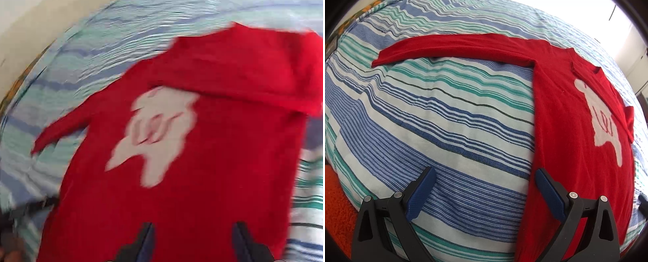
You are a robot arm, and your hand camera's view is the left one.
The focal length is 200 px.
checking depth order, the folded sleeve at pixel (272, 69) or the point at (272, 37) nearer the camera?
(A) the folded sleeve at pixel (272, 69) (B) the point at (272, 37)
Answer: A
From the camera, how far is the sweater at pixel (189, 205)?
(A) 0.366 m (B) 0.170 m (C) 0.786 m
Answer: B
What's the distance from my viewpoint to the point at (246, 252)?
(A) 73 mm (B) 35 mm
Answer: A
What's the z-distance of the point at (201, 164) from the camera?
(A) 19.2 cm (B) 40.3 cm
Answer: A
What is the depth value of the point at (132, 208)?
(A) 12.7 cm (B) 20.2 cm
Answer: B
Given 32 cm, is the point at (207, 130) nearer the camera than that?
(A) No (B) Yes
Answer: B
